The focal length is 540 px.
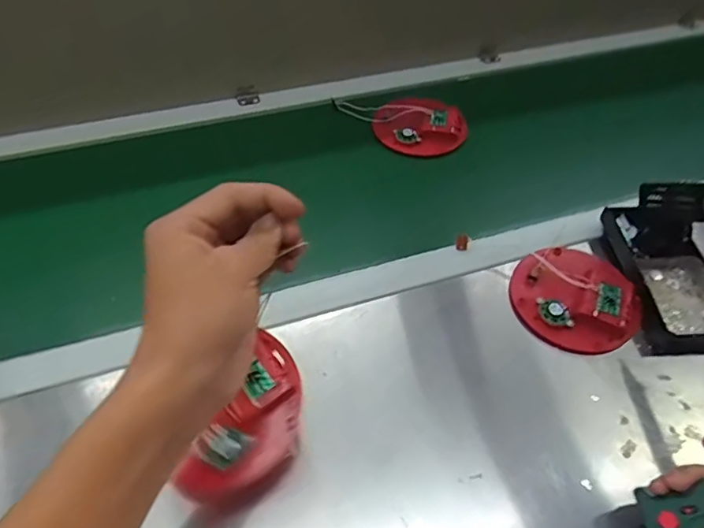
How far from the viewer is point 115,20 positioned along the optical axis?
731mm

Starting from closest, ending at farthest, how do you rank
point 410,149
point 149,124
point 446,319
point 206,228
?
point 206,228, point 446,319, point 410,149, point 149,124

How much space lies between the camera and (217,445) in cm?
36.8

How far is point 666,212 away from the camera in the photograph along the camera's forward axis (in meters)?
0.535

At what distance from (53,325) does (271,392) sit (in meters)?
0.617

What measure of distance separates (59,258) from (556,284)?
703mm

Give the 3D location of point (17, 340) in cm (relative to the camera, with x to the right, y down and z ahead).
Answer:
(-50.8, 11.7, 81.7)

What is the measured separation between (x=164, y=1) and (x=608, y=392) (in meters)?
0.725

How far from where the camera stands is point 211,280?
0.262 metres

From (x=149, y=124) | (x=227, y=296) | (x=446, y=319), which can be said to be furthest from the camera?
(x=149, y=124)

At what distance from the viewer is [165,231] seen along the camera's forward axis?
0.946 ft

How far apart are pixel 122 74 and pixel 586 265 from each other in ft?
2.199

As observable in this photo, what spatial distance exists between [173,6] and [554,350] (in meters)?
0.663

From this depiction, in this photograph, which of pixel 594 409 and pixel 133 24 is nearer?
pixel 594 409

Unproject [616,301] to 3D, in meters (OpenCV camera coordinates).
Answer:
(0.252, 0.036, 0.512)

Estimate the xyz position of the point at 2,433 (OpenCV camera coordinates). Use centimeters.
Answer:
(-30.5, 14.8, 47.0)

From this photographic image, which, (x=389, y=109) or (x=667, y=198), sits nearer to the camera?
(x=667, y=198)

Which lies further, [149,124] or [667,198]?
[149,124]

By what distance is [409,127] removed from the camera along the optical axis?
0.705m

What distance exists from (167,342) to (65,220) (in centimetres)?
64.0

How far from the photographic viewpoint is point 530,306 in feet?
1.701

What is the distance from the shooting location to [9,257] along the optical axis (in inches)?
30.88

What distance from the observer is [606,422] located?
46.4 cm
